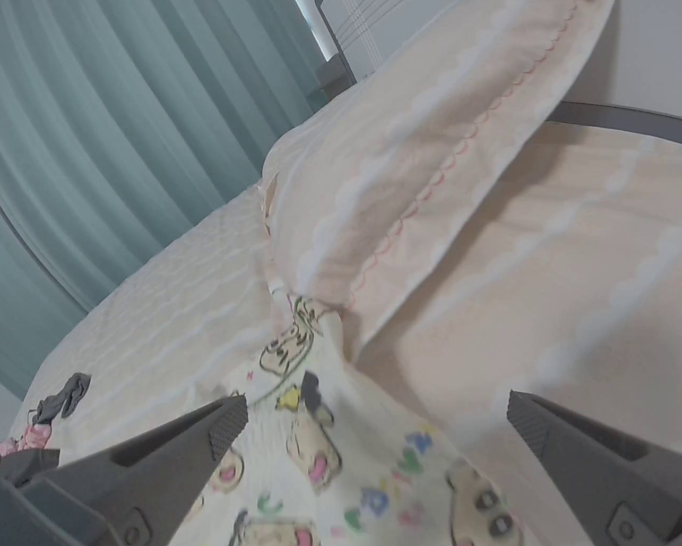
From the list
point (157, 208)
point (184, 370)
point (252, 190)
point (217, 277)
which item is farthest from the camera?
point (157, 208)

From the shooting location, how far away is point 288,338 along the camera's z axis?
0.690 ft

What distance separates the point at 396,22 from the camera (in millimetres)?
432

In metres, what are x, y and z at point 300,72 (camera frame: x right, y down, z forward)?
(-0.202, -0.904, 1.074)

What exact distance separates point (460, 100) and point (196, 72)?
1.268m

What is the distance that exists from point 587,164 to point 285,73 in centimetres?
127.8

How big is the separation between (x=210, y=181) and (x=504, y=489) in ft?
4.454

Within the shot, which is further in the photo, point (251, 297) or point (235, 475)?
point (251, 297)

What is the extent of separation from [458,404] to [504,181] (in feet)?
0.675

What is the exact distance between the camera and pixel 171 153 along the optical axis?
3.435ft

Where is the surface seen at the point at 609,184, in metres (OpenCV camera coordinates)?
(0.214, -0.071, 0.152)

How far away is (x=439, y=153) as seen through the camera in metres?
0.170

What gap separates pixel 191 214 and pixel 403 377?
1.317 meters

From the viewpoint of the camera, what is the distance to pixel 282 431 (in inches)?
5.80

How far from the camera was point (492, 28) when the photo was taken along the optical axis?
0.492 ft

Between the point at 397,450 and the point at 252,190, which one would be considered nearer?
the point at 397,450

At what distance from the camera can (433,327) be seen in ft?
0.539

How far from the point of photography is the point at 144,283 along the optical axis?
0.688m

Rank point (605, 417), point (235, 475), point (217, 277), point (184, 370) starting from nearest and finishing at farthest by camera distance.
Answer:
point (605, 417)
point (235, 475)
point (184, 370)
point (217, 277)

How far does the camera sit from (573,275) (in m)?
0.133

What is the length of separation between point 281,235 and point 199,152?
1151 mm

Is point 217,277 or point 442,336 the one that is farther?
point 217,277

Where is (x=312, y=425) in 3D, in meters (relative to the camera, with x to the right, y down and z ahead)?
(-0.015, 0.073, 0.124)
